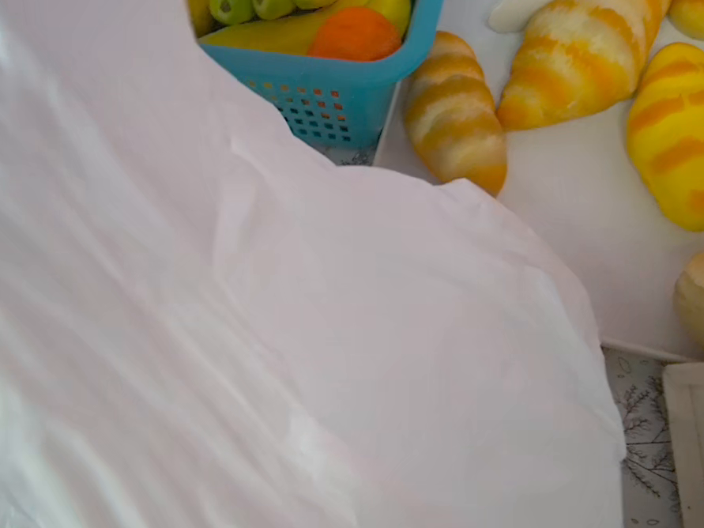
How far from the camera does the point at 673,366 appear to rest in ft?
0.988

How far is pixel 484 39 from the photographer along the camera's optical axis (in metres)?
0.429

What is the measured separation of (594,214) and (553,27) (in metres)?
0.119

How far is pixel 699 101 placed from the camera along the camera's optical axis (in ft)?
1.134

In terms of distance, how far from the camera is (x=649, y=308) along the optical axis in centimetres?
33.2

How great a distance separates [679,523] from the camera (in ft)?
0.925

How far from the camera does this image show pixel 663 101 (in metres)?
0.354

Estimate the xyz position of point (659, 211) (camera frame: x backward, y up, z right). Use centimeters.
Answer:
(-35.9, 2.8, 19.4)

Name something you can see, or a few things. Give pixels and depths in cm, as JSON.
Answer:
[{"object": "bread tray", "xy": [577, 210], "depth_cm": 36.4}]

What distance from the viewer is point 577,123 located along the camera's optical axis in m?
0.393

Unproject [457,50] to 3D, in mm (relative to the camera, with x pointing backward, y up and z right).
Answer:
(-386, 132, 69)

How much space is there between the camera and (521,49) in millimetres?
397

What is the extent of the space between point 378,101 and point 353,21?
4.7cm
